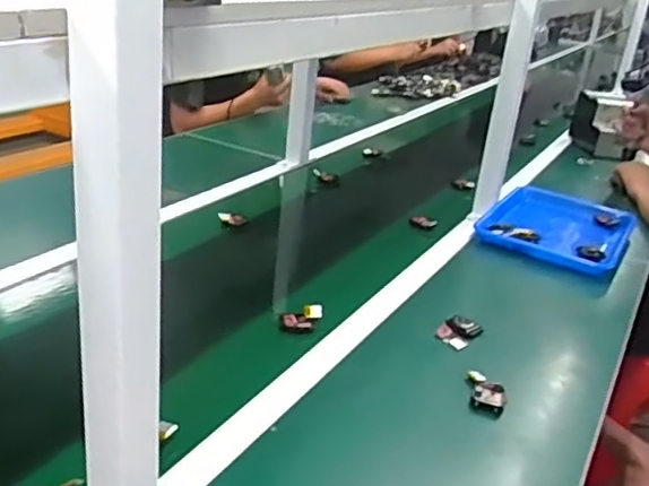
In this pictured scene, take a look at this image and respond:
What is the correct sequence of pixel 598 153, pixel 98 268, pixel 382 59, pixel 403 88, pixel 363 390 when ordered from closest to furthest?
pixel 98 268
pixel 363 390
pixel 598 153
pixel 403 88
pixel 382 59

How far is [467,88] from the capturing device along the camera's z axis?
7.183 feet

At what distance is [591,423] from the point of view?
2.509ft

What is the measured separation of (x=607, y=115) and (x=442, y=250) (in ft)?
2.605

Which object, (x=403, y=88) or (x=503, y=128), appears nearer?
(x=503, y=128)

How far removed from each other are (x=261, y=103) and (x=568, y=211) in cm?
77.4

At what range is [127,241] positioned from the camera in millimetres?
447

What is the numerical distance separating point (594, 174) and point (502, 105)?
0.490m

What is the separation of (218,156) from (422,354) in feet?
2.648

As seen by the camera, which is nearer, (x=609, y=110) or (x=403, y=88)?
(x=609, y=110)

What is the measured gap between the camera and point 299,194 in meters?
1.451

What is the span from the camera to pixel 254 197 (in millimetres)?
1453

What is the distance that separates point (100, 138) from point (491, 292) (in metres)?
0.787

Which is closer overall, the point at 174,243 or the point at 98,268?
the point at 98,268

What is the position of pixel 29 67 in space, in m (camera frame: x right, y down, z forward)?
(-0.162, -0.097, 0.380)

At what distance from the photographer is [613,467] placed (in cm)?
145.5

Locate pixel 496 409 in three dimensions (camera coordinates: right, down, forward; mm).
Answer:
(191, 184, 761)

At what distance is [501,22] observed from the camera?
3.774 ft

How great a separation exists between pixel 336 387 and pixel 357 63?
5.730 feet

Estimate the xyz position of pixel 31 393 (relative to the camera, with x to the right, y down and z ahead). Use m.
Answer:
(-0.340, 0.175, 0.798)

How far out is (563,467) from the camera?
682mm

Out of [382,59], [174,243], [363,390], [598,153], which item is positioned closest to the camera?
[363,390]

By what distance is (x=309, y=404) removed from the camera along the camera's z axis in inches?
28.51
